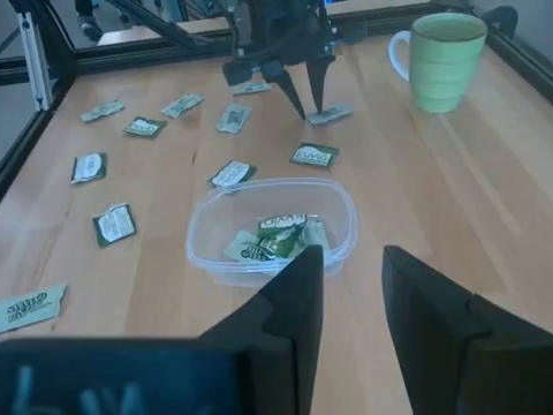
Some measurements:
From the end effector's own viewpoint, up or down to point at the whitish-green packet at <33, 307>?
Down, as the camera sees it.

From the end effector's own viewpoint, up or down to point at the green mug at <446, 38>?
Up, as the camera sees it.

Where along the depth axis is the whitish-green packet at <33, 307>, counting from the camera?
The whitish-green packet at <33, 307> sits about 33.4 centimeters away.

